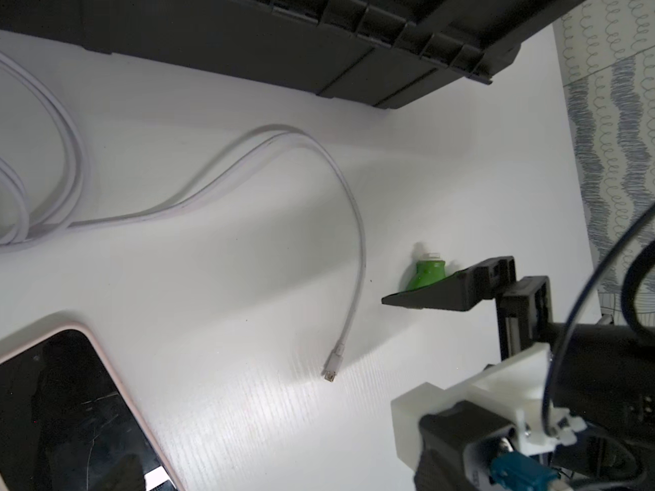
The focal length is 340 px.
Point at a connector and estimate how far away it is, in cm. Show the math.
Position in the image: (332, 366)
Edges: (326, 379), (342, 344)
Size in the image = √((342 - 326)² + (379 - 344)²) = 38 px
Actual size ≈ 3.3 cm
Distance from the camera = focal length · actual size / size in the image = 340 · 3.3 / 38 = 29.5 cm
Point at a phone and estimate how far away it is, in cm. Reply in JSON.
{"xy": [47, 414], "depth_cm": 19.6}
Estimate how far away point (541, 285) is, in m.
0.234
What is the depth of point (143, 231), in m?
0.230
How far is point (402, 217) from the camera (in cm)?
34.9
